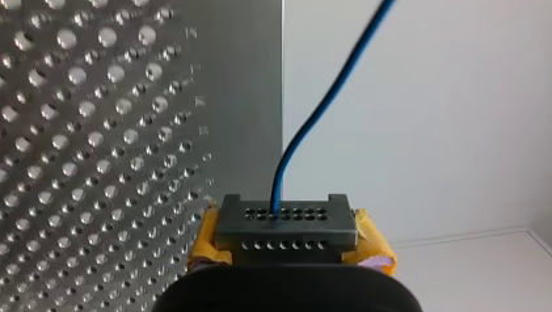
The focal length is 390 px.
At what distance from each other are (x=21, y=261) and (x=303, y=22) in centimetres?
67.6

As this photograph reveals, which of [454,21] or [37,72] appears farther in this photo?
[454,21]

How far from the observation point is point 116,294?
1.025ft

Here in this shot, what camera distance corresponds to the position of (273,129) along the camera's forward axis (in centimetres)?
25.2

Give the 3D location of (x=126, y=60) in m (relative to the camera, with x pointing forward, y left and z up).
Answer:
(0.216, 0.081, 0.051)

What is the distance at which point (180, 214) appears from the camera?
27.7 cm

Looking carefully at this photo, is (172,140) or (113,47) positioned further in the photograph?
(172,140)

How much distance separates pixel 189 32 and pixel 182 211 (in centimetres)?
12.5

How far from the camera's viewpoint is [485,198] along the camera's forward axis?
4.160ft

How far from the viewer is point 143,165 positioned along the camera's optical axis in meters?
0.252

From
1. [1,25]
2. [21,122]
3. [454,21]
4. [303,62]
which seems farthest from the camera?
[454,21]

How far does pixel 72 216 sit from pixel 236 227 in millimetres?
196

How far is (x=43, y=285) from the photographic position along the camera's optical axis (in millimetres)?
292

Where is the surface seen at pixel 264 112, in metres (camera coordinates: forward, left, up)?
(0.245, 0.007, 0.027)

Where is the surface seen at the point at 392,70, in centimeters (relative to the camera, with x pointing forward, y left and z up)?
(97.7, -28.7, 21.1)

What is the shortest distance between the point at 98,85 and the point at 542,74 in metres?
1.177

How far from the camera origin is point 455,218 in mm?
1295

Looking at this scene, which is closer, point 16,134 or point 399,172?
point 16,134

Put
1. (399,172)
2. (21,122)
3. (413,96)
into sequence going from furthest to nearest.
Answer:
(399,172) > (413,96) > (21,122)

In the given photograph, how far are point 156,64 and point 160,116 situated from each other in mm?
31

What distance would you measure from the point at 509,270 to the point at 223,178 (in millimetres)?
1257

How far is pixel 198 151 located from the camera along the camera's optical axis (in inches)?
9.95

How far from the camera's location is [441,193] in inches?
48.21
